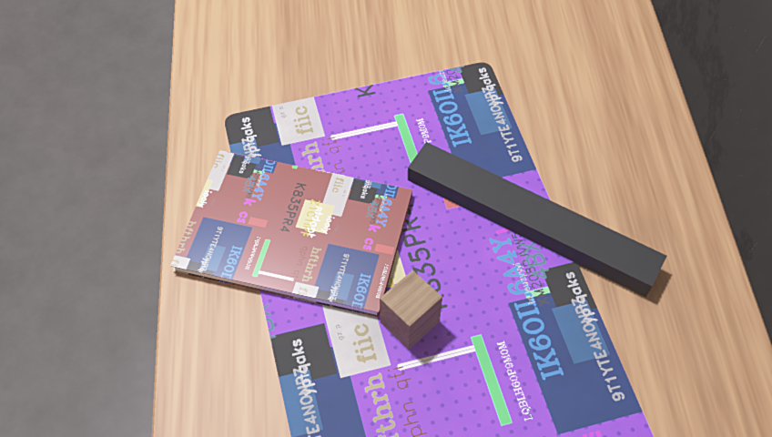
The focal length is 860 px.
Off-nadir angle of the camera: 32 deg
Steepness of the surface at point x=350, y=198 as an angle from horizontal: 0 deg
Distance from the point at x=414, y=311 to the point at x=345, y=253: 10.1 cm
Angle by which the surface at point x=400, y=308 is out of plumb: 89 deg
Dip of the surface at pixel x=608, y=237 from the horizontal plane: 0 deg
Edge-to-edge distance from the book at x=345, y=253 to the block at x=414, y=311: 0.4 cm
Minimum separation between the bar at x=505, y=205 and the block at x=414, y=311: 10.2 cm
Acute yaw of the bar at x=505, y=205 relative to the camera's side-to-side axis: 31 deg
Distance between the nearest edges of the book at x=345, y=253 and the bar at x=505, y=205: 1.2 cm
